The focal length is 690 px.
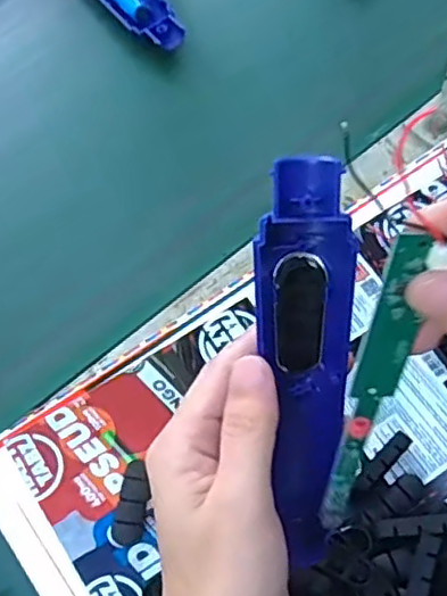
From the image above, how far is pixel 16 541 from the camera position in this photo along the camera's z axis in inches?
15.46

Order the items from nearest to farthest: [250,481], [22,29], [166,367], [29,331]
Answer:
[250,481]
[166,367]
[29,331]
[22,29]

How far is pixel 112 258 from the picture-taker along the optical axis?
569mm

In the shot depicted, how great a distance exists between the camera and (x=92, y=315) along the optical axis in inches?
22.15

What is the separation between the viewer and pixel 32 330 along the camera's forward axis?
545 millimetres

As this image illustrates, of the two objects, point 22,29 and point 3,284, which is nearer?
point 3,284

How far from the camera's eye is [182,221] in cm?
57.5

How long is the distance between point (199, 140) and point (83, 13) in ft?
0.49

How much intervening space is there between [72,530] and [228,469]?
0.559ft

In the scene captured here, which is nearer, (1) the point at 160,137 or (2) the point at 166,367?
(2) the point at 166,367

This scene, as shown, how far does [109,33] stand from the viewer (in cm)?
59.0

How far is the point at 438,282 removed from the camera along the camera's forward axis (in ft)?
0.70

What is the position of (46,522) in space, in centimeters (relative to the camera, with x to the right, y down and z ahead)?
(-10.2, 12.9, 38.9)

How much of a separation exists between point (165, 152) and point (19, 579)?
1.128 feet

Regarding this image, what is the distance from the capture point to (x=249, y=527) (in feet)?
0.82

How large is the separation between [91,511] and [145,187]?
28.1 centimetres

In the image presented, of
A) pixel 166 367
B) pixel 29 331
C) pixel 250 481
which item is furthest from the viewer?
pixel 29 331

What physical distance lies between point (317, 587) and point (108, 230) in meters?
0.34

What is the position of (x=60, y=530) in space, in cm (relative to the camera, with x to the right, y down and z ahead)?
(-9.3, 13.3, 38.6)

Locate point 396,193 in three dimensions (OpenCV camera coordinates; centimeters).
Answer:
(12.0, -7.1, 48.1)

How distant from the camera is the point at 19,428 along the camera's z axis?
0.41 m

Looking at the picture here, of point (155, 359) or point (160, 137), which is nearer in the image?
point (155, 359)

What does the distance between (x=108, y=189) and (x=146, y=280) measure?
3.14 inches
